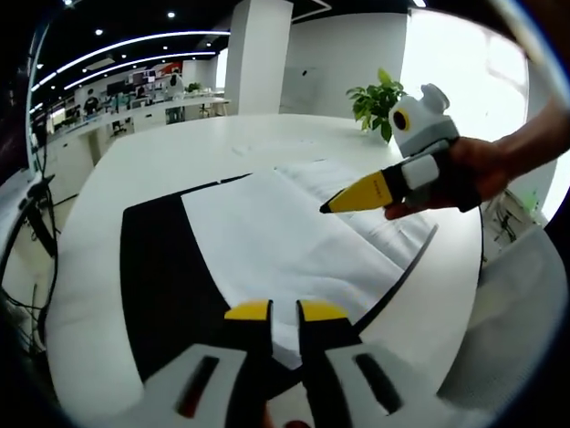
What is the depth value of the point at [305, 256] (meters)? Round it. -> 0.21 m.
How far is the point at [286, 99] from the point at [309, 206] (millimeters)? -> 3635 mm.
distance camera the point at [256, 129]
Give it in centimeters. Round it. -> 69 cm.
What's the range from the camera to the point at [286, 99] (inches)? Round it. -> 126 in.
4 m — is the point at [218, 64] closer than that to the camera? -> No.
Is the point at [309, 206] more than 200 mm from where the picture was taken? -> Yes.
